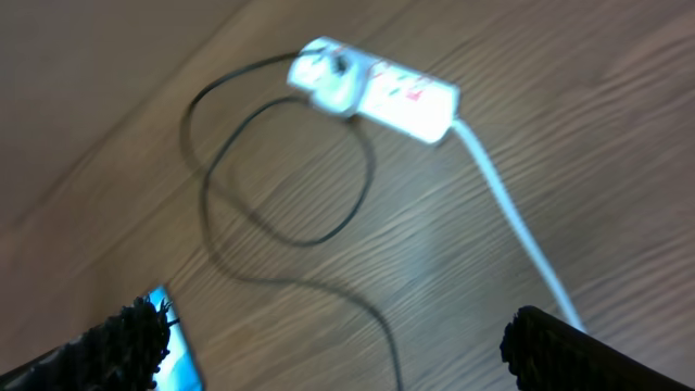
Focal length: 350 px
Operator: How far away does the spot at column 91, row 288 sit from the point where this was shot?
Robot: 56.2 centimetres, roughly.
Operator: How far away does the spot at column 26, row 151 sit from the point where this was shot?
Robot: 52.5 centimetres, roughly.
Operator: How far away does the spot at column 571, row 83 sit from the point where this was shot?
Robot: 36.6 centimetres, roughly.
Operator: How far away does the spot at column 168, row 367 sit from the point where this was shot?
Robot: 48.9 centimetres, roughly.
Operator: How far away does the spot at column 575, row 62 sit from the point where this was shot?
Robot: 36.7 centimetres, roughly.
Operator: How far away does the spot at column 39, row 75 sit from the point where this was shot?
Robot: 44.3 centimetres, roughly.
